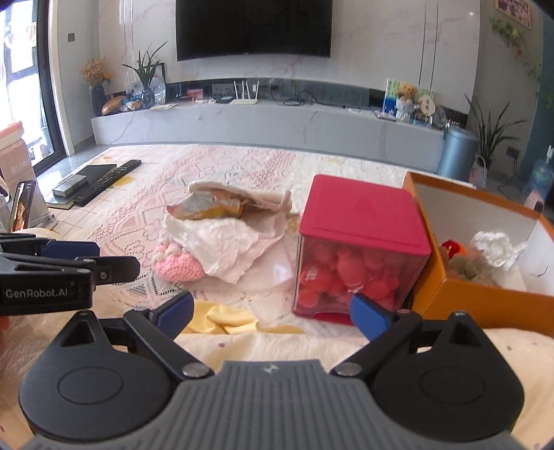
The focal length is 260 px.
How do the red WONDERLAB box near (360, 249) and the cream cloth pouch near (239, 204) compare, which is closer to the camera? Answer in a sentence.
When the red WONDERLAB box near (360, 249) and the cream cloth pouch near (239, 204) are compared by distance to the camera, the closer is the red WONDERLAB box.
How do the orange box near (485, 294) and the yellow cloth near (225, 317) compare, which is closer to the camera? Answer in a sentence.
When the orange box near (485, 294) and the yellow cloth near (225, 317) are compared by distance to the camera, the closer is the orange box.
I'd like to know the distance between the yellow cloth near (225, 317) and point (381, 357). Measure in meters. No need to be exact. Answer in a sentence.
The estimated distance from point (381, 357) to the yellow cloth near (225, 317) is 0.22 meters.
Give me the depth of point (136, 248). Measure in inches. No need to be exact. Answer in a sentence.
The depth of point (136, 248) is 14 inches.
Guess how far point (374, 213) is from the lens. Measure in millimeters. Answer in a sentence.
Point (374, 213) is at a depth of 232 millimeters.
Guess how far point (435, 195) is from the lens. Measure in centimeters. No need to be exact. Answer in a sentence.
Point (435, 195) is at a depth of 33 centimeters.
